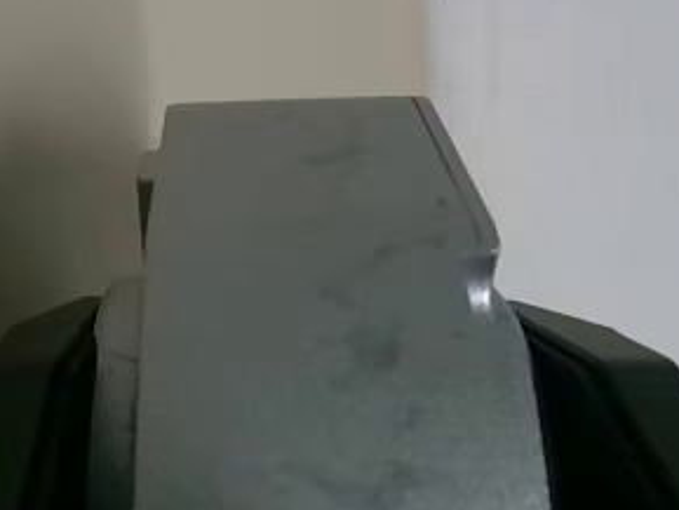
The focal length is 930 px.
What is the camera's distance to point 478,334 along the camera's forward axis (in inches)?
2.87

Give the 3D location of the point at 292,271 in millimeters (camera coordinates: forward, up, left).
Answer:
(75, -1, 4)

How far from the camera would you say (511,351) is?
7.2 cm

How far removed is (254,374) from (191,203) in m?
0.019

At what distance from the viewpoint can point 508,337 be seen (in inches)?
2.87

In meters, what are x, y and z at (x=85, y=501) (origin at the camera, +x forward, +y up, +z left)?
(0.069, -0.019, 0.019)

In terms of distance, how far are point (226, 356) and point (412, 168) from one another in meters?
0.030

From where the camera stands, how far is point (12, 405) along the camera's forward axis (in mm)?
68

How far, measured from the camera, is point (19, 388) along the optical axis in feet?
0.227

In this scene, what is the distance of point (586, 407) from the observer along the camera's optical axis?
7.4 cm

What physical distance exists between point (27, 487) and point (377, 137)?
1.95 inches

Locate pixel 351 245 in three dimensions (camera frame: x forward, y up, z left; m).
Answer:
(0.078, 0.001, -0.001)

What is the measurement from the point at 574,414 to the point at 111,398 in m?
0.036

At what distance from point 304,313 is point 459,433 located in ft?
0.048

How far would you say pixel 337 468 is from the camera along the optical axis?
0.065 meters

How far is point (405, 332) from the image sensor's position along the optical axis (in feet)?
0.237

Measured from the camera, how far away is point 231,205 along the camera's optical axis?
0.081 meters
